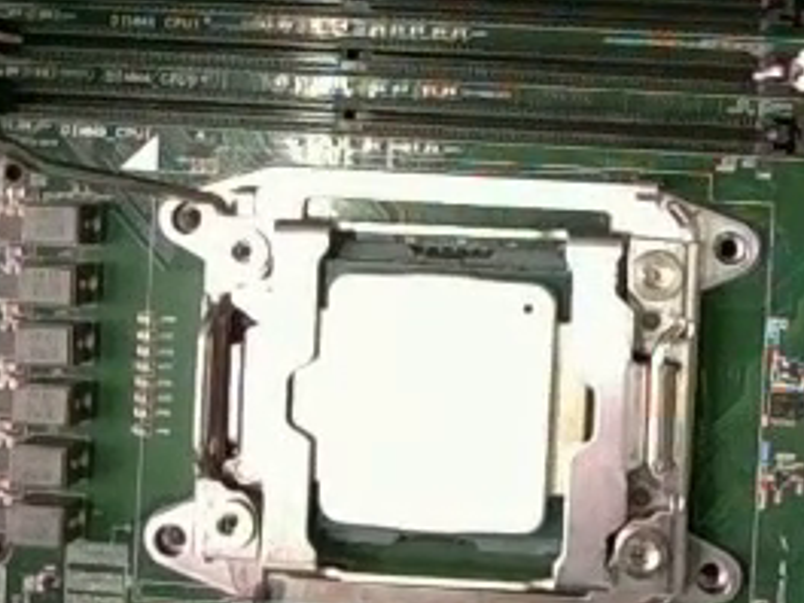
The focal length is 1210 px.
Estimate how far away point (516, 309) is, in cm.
19.9
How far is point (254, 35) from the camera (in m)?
0.209
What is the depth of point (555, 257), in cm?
20.4
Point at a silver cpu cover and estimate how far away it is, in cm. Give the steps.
Location: (446, 354)
Endpoints: (200, 385), (693, 409)
Apparent span = √((693 − 200)² + (409 − 385)²) = 494 px
True span ≈ 8.3 cm
Distance = focal length × true span / apparent span = 1210 × 8.3 / 494 = 20.3 cm
